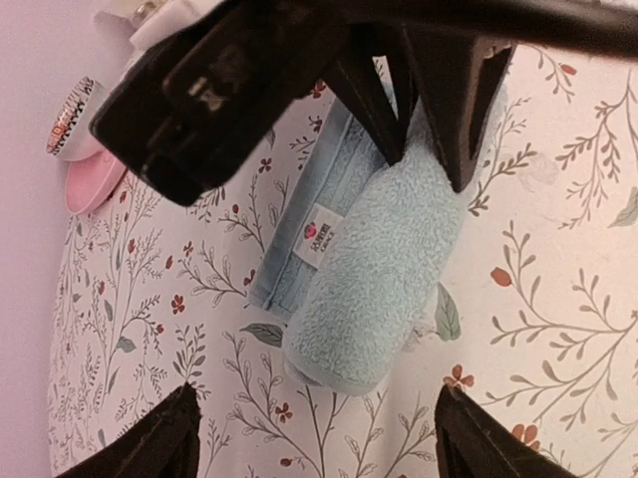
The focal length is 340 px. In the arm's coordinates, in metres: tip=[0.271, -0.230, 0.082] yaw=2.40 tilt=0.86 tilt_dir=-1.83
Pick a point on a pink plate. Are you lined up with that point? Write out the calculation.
Pink plate: at (94, 176)
Where the gripper would land if lowered vertically: (364, 387)
Gap right in the image ≈ -0.384 m
Gap up in the image ≈ 0.211 m
Image right, in the arm's axes = (cos(yaw), sin(yaw)) = (cos(2.40), sin(2.40)) = (-0.737, 0.675)
Image up, in the arm's axes = (-sin(yaw), cos(yaw)) = (-0.675, -0.737)
Move = gap right · image right + gap up · image up = -0.384 · (-0.737, 0.675) + 0.211 · (-0.675, -0.737) = (0.141, -0.415) m
Goal = tip + move = (0.271, -0.230) + (0.141, -0.415) = (0.412, -0.645) m
Distance to move = √(0.141² + (-0.415)²) = 0.438 m
Lined up (within 0.02 m)? 0.438 ≥ 0.02, so no
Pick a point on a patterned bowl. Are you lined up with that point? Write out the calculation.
Patterned bowl: at (72, 143)
Where the gripper would land if lowered vertically: (364, 387)
Gap right in the image ≈ -0.364 m
Gap up in the image ≈ 0.231 m
Image right, in the arm's axes = (cos(yaw), sin(yaw)) = (cos(2.40), sin(2.40)) = (-0.737, 0.675)
Image up, in the arm's axes = (-sin(yaw), cos(yaw)) = (-0.675, -0.737)
Move = gap right · image right + gap up · image up = -0.364 · (-0.737, 0.675) + 0.231 · (-0.675, -0.737) = (0.112, -0.416) m
Goal = tip + move = (0.271, -0.230) + (0.112, -0.416) = (0.383, -0.646) m
Distance to move = √(0.112² + (-0.416)²) = 0.431 m
Lined up (within 0.02 m)? 0.431 ≥ 0.02, so no
